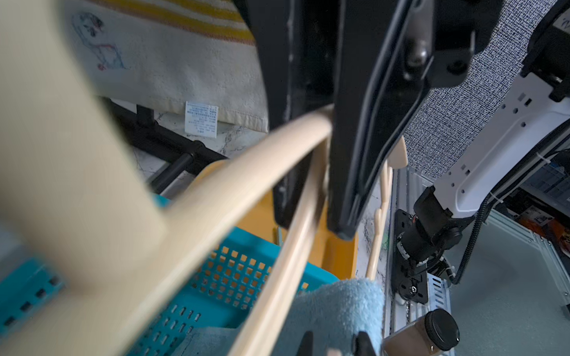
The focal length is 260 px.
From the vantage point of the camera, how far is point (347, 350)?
0.080 m

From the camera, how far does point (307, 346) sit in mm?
79

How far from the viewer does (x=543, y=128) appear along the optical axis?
256 mm

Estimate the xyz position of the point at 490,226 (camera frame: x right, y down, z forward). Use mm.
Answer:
(580, 128, 646)

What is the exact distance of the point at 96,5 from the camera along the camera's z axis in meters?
0.269

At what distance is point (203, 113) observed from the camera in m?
0.339

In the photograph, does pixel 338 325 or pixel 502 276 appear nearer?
pixel 338 325

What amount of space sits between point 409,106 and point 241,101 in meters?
0.264

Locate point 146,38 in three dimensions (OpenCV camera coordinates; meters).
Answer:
(-0.129, -0.124, 0.289)

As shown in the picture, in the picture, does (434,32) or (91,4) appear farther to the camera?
(91,4)

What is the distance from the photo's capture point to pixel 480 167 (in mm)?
313

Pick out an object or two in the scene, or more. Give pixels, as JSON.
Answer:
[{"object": "light aqua towel", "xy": [335, 306]}]

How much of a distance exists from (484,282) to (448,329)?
1.063 ft

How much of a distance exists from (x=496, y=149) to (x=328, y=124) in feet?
1.117

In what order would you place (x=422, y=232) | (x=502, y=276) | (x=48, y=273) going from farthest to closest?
(x=502, y=276), (x=422, y=232), (x=48, y=273)

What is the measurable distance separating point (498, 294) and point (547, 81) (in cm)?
45.0

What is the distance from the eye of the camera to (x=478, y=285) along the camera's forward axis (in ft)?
1.574

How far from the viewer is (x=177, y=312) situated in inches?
12.15
